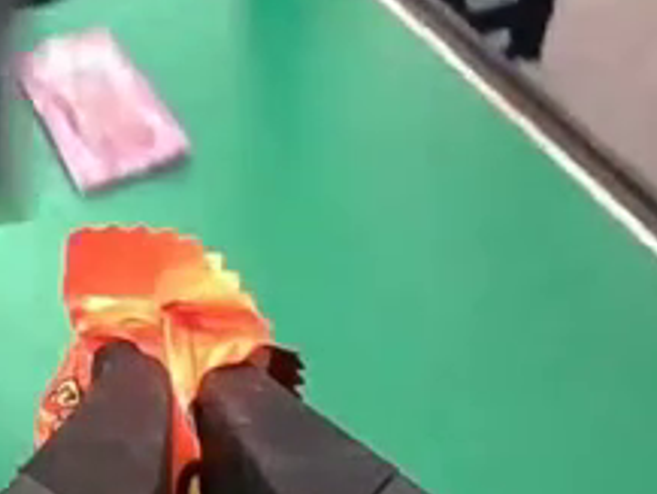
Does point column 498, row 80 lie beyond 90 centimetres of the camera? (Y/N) N
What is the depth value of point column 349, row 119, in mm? 461 millimetres
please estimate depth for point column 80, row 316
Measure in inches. 4.3 inches
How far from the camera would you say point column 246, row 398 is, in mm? 92 millimetres
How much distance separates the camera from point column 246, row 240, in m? 0.400 metres
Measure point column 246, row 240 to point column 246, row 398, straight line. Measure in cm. 31.0 centimetres
